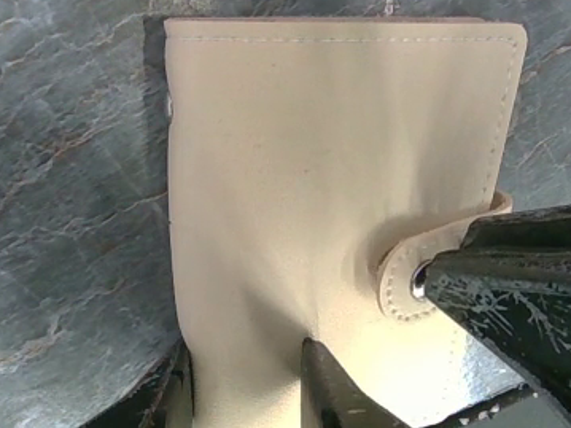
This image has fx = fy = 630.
Give the depth of point column 269, row 244 relative to the camera. Measure in meters. Round it. Number only.
0.13
Q: distance between point column 128, row 400 and point column 269, row 244 in meters? Round it. Number only.
0.04
From where this photo was taken, how far away is point column 271, row 53 in meters? Round it. Number only.
0.12
